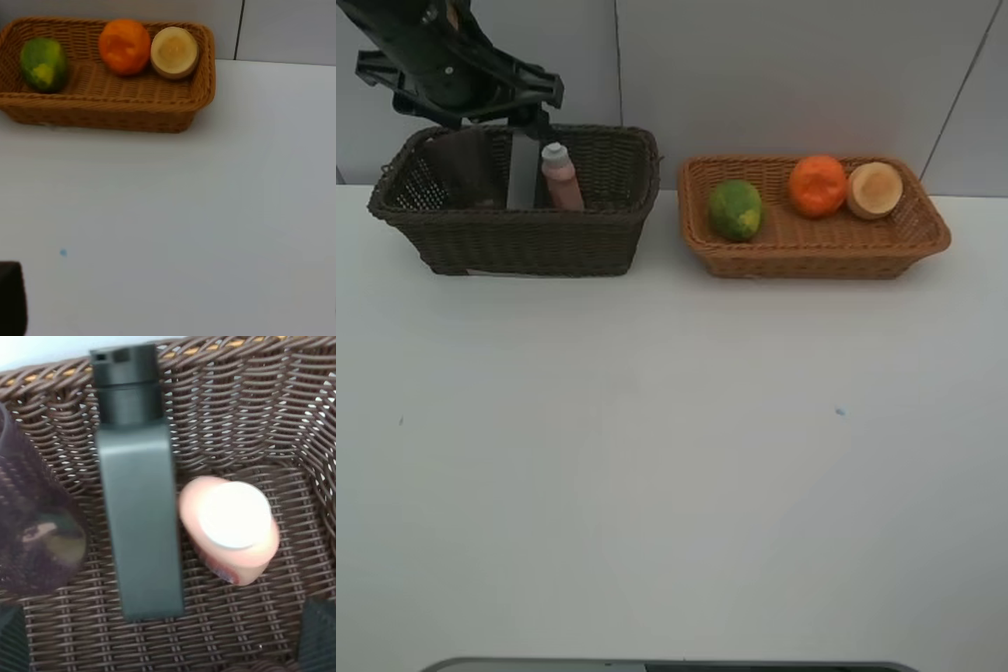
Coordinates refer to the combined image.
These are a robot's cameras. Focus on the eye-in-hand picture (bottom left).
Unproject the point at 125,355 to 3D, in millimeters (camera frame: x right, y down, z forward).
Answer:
(-19, -65, 198)

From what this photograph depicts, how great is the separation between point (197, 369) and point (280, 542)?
12.4 cm

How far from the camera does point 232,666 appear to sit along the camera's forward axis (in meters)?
0.263

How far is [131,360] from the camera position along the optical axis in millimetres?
199

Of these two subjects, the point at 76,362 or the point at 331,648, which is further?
the point at 76,362

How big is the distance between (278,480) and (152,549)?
0.130 m

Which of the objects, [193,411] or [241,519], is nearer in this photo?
[241,519]

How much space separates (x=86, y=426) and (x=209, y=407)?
7.3 centimetres

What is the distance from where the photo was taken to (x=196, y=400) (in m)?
0.258

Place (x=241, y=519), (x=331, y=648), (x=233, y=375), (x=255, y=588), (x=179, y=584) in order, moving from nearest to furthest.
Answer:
(x=331, y=648), (x=241, y=519), (x=179, y=584), (x=233, y=375), (x=255, y=588)

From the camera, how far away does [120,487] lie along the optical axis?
0.200m

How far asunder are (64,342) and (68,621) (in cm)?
17.5

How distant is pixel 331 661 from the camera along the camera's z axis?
0.347ft

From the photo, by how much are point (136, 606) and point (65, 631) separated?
78 mm

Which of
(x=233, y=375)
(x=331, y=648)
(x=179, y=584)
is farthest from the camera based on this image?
(x=233, y=375)

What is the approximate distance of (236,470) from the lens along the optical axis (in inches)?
12.18

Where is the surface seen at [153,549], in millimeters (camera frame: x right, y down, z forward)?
(-7, 22, 211)

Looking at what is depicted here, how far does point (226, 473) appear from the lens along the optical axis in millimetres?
308

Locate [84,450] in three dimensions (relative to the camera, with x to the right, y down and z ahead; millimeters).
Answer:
(-52, -33, 275)

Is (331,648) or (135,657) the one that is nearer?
(331,648)

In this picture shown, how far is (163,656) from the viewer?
0.268 meters

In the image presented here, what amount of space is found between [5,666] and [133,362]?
0.461 ft

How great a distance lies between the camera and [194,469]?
0.302 metres
